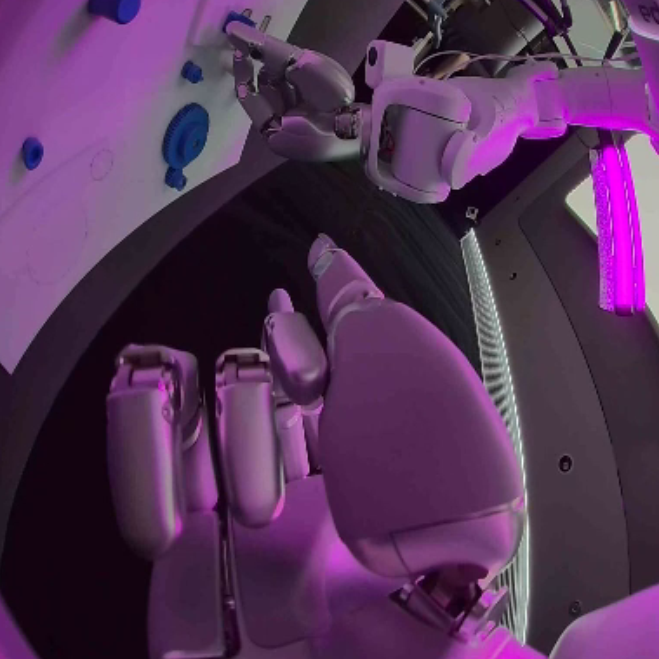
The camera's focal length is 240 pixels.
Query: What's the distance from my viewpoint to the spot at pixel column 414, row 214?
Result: 203.0 centimeters
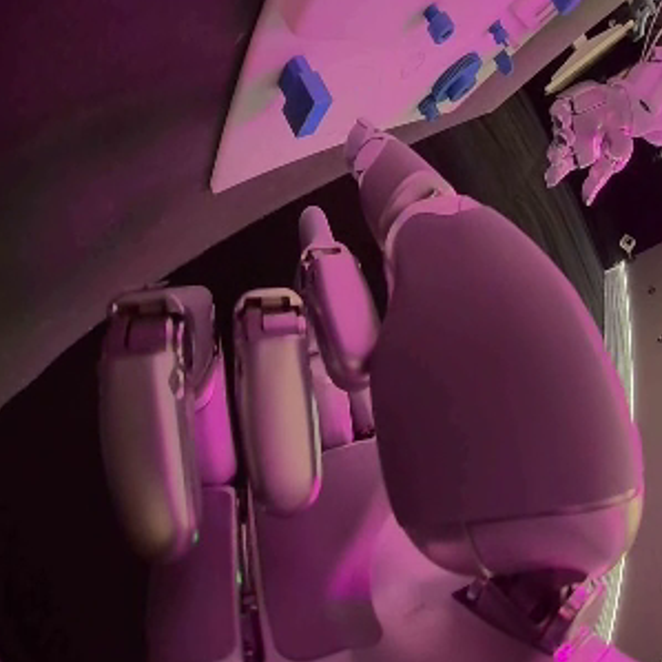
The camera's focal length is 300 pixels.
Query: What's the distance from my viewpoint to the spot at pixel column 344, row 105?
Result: 18.7 centimeters
